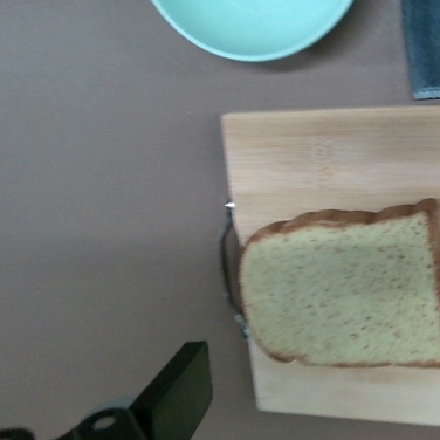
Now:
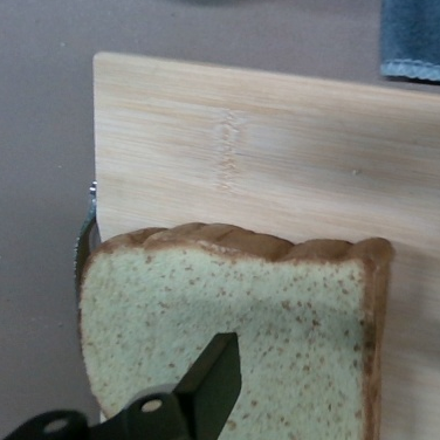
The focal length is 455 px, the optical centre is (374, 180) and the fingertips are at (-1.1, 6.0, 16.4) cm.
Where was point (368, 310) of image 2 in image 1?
[433, 241]
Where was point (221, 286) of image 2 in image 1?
[337, 246]
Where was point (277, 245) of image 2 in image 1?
[366, 215]
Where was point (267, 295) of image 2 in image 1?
[368, 245]
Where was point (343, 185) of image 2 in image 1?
[402, 170]
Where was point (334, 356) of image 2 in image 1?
[416, 275]
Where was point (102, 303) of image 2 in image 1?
[256, 276]
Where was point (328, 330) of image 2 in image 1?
[409, 259]
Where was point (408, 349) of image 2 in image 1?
out of view
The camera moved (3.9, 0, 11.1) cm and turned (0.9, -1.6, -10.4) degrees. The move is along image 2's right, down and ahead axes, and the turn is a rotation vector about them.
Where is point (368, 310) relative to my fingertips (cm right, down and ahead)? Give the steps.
Match in image 1: (433, 241)
Lens distortion: small
Corrected for the turn = (433, 241) rotated by (-0.9, 1.6, 10.4) degrees = (433, 259)
Parallax in x = 433 - 368 = 65 px
Pixels from centre = 433 - 374 = 59 px
Depth = (focal length · move right - pixels from centre · move ahead) / parallax = (455 · 3.9 - 59 · 11.1) / 65 = (1774.5 - 654.9) / 65 = 1119.6 / 65 = 17.2 cm
Right of the camera = (x - centre x) · depth / focal length = (368 - 374) · 17.2 / 455 = -0.2 cm
Down from the camera = (y - centre y) · depth / focal length = (310 - 180) · 17.2 / 455 = 4.9 cm
Offset = (right, down, depth) - fingertips = (-0.2, 4.9, 17.2) - (-1.1, 6.0, 16.4) = (0.9, -1.1, 0.8) cm
Between the fingers? maybe
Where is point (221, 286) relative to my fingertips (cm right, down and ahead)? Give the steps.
Match in image 1: (337, 246)
Lens distortion: small
Corrected for the turn = (337, 246) rotated by (-0.9, 1.6, 10.4) degrees = (338, 246)
Parallax in x = 338 - 221 = 117 px
Pixels from centre = 338 - 374 = -36 px
Depth = (focal length · move right - pixels from centre · move ahead) / parallax = (455 · 3.9 - (-36) · 11.1) / 117 = (1774.5 - (-399.6)) / 117 = 2174.1 / 117 = 18.6 cm
Right of the camera = (x - centre x) · depth / focal length = (221 - 374) · 18.6 / 455 = -6.3 cm
Down from the camera = (y - centre y) · depth / focal length = (286 - 180) · 18.6 / 455 = 4.3 cm
Offset = (right, down, depth) - fingertips = (-6.3, 4.3, 18.6) - (-1.1, 6.0, 16.4) = (-5.2, -1.7, 2.2) cm
Between the fingers? no
